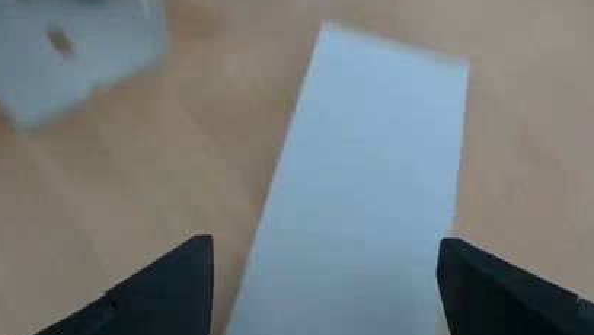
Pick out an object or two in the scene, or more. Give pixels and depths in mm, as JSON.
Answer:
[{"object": "strip", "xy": [353, 206], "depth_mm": 150}]

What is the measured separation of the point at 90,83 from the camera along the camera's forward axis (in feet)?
0.521

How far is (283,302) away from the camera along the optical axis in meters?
0.131

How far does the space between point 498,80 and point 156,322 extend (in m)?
0.170

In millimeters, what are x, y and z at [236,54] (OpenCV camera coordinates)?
(-23, -42, 178)

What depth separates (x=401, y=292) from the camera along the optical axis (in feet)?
0.460

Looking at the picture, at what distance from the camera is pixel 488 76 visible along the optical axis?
0.631ft

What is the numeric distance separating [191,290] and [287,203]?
0.216 feet

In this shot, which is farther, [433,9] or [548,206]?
[433,9]

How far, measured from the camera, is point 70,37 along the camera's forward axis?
0.539 feet

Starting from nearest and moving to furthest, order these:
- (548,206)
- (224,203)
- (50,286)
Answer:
(50,286) → (224,203) → (548,206)

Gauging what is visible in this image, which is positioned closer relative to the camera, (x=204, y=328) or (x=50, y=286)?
(x=204, y=328)

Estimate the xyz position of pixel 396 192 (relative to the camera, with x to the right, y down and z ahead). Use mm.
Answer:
(32, 8, 156)

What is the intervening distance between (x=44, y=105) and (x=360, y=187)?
4.20 inches

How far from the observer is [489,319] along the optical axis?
3.27 inches

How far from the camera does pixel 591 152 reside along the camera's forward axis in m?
0.182

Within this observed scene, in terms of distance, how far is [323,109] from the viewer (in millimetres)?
168
